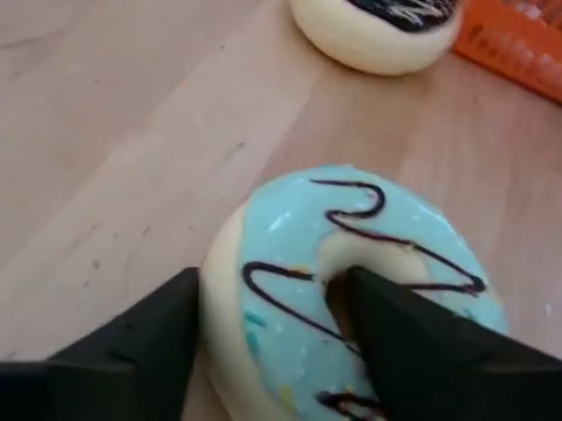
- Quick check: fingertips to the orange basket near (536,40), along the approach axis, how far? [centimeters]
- ~10.0 centimeters
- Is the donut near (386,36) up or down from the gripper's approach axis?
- up
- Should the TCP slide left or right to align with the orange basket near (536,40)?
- right
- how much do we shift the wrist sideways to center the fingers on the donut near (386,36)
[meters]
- right by 0.054 meters
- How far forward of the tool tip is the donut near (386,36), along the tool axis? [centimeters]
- ~8.3 centimeters
